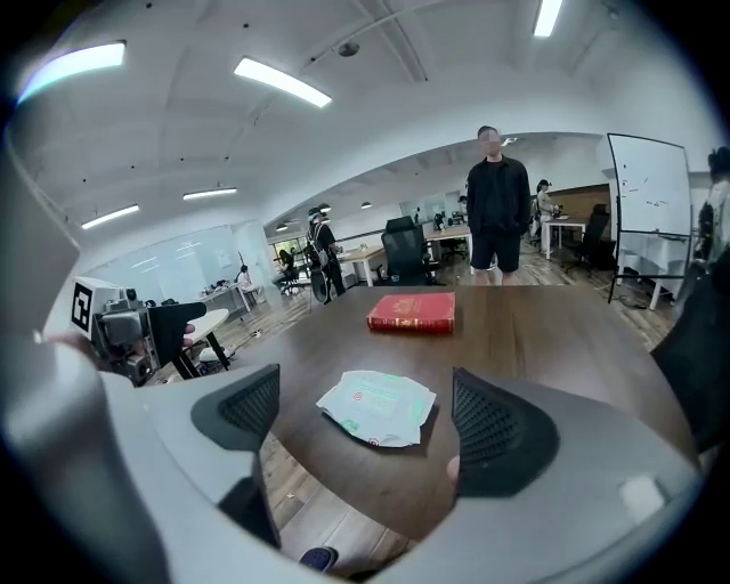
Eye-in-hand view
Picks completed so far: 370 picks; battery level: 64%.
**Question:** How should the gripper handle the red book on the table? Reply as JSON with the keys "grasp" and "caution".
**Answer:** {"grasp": "Close the jaws on opposite sides of the closed book and hold it firmly.", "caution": "Keep the covers shut and avoid scraping or bending them."}

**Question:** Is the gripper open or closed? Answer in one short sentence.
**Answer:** The gripper is open.

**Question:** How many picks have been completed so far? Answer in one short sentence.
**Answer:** 370 picks have been completed so far.

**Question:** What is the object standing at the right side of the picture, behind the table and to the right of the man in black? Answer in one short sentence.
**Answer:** It is a whiteboard on a stand.

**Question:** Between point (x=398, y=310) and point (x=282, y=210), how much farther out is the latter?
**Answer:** 12.9 feet

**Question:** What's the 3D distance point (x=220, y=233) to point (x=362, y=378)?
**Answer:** 19.7 feet

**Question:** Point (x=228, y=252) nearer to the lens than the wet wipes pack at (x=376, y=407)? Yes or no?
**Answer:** No

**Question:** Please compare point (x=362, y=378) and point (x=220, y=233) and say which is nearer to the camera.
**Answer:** Point (x=362, y=378)

